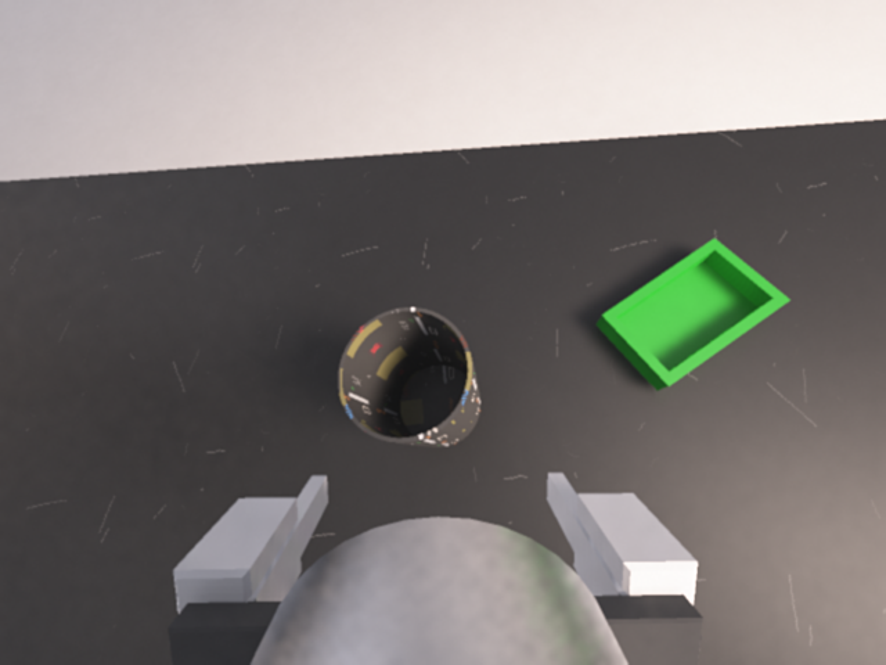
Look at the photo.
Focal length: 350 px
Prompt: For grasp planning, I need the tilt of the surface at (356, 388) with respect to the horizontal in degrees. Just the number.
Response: 90

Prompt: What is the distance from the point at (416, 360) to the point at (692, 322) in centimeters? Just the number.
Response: 24

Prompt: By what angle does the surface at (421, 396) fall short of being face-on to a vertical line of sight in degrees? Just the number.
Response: 0

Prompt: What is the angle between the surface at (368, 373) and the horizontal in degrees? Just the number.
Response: 89

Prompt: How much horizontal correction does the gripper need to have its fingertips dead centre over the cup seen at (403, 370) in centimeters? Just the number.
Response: 7

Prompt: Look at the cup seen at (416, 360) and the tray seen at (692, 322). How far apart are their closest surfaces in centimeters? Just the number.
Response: 12

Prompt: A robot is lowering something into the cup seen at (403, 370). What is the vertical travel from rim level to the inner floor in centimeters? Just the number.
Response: 12

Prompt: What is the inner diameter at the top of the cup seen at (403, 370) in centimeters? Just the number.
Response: 7

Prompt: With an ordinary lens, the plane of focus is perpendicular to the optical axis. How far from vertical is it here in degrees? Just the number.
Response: 68

